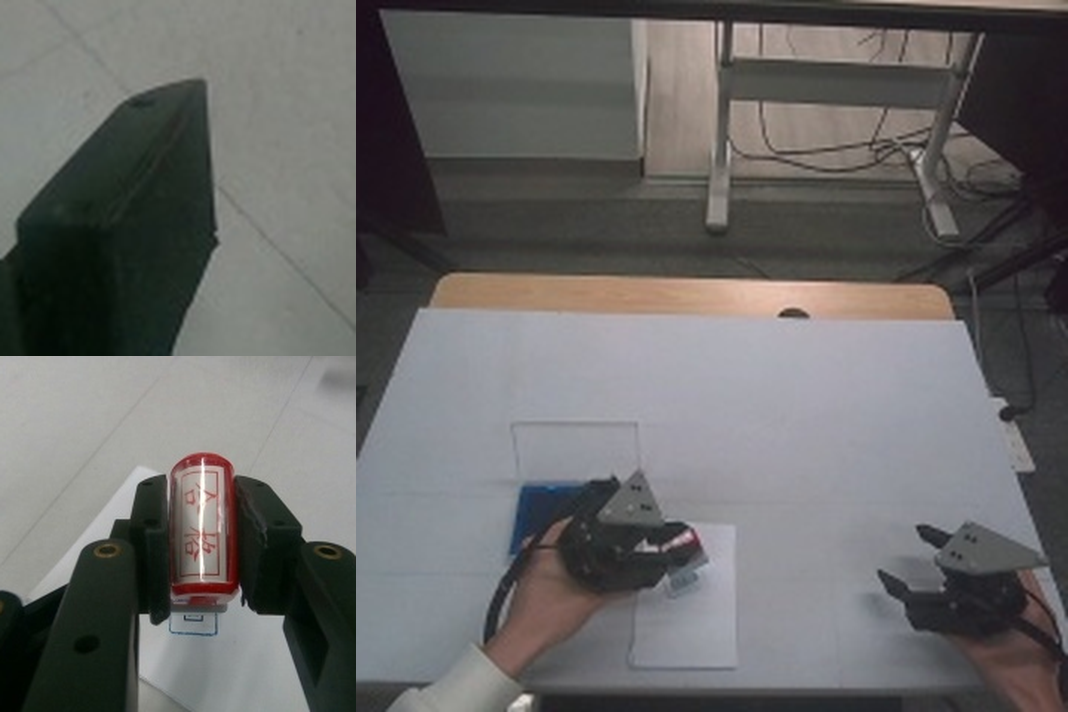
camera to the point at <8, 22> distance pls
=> Somewhere near 15.3cm.
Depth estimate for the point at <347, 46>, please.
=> Maybe 14.6cm.
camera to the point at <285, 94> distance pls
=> Approximately 14.1cm.
